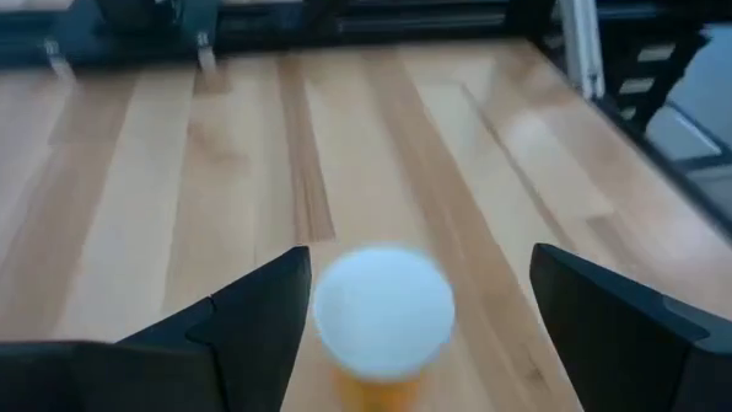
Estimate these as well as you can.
**Looking down the gripper's axis, how far ahead of the tips is the white cap (inches)? Answer in JSON.**
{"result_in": 0.4}

**Is the white cap to the gripper's left or to its right? Answer in JSON.**
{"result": "left"}

**The white cap: how far above or below the gripper axis, as the wrist camera sees it (inches)? Answer in JSON. Positive means down.**
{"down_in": 0.7}

